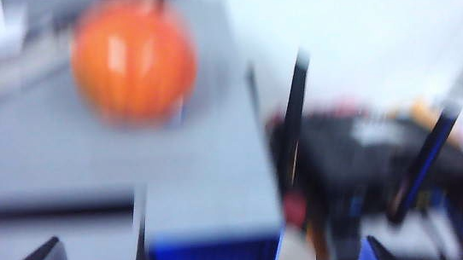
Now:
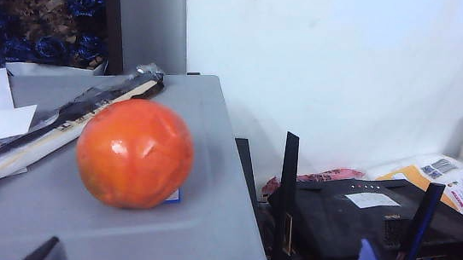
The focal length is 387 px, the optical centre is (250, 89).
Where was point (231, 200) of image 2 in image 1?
[238, 119]
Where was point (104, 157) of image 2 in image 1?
[100, 65]
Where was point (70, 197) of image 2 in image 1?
[67, 111]
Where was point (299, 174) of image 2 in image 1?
[304, 106]
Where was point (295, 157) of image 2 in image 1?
[303, 82]
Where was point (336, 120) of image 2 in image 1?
[345, 51]
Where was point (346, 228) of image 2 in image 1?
[351, 157]
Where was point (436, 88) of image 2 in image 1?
[454, 19]
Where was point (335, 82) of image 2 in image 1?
[347, 10]
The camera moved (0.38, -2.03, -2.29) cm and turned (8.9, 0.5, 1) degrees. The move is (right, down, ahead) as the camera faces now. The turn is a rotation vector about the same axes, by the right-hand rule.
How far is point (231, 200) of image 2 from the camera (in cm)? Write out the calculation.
Same point in image 1: (238, 119)
Lens distortion: small
Without the rotation = (238, 119) rotated by (-8.9, -0.5, -1) degrees = (235, 181)
Parallax in y = 181 - 200 = -19 px
Pixels from centre = 181 - 89 = 92 px
Depth = (focal length * move down - pixels from centre * move ahead) / parallax = (387 * (-2.03) - 92 * (-2.29)) / (-19) = (-785.61 - (-210.68)) / (-19) = -574.93 / (-19) = 30.3 cm
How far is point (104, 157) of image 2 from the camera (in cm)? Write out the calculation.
Same point in image 1: (100, 65)
Lens distortion: small
Without the rotation = (100, 65) rotated by (-8.9, -0.5, -1) degrees = (96, 128)
Parallax in y = 128 - 157 = -29 px
Pixels from centre = 128 - 89 = 39 px
Depth = (focal length * move down - pixels from centre * move ahead) / parallax = (387 * (-2.03) - 39 * (-2.29)) / (-29) = (-785.61 - (-89.31)) / (-29) = -696.3 / (-29) = 24.0 cm
